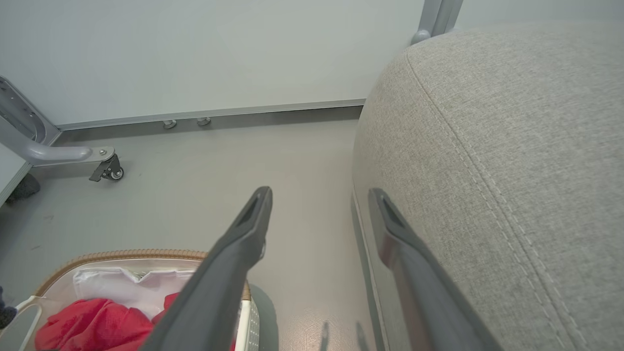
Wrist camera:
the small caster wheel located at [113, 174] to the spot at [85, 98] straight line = 20.0 centimetres
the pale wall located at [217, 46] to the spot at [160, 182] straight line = 34.5 centimetres
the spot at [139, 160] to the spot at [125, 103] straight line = 14.9 centimetres
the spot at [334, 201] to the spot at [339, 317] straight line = 21.8 centimetres
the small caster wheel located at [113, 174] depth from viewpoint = 57.0 centimetres
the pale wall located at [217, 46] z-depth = 49.6 centimetres
